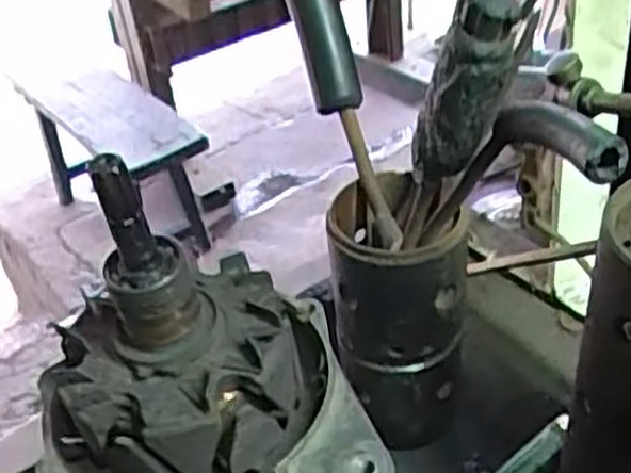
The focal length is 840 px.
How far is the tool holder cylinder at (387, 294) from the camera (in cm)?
52.6
